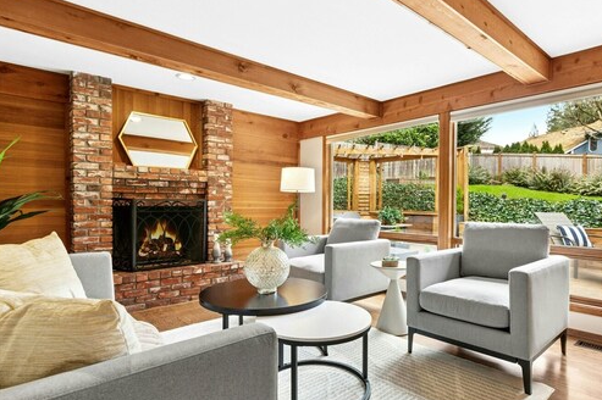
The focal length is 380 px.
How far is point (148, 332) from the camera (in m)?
1.655
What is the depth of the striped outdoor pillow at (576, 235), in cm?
316.4
